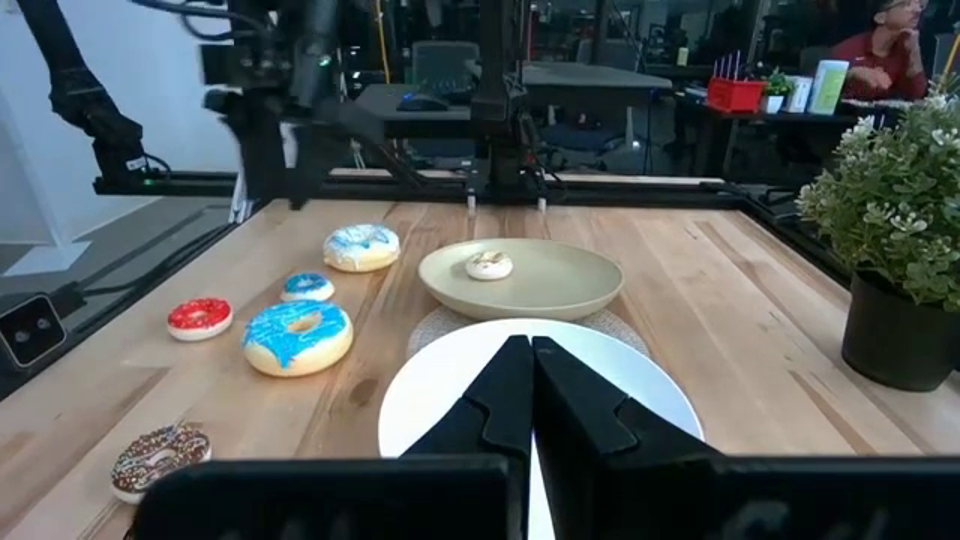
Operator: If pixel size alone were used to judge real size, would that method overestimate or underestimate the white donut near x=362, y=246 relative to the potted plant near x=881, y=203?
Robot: underestimate
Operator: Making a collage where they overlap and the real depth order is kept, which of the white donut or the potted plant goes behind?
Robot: the white donut
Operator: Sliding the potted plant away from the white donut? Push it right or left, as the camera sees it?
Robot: right
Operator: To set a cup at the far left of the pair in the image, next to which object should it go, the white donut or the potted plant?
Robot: the white donut
